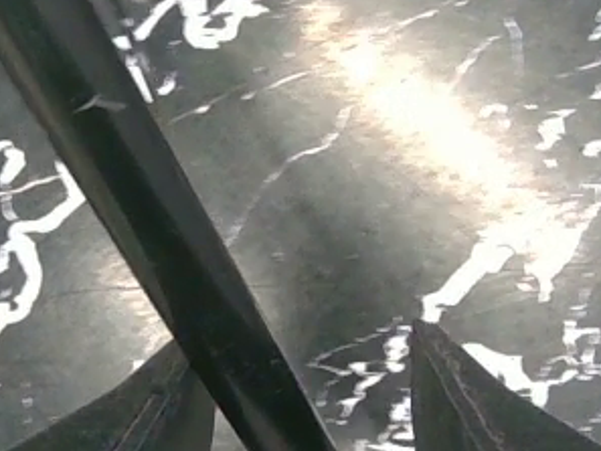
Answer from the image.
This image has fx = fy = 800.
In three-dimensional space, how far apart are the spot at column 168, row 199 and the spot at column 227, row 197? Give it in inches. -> Somewhere around 5.4 in.
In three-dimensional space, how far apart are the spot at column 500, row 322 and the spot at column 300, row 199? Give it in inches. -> Somewhere around 2.8 in.
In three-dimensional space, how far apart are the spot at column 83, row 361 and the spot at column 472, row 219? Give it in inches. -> Somewhere around 5.0 in.
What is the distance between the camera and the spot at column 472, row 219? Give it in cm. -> 23.7 cm from the camera.
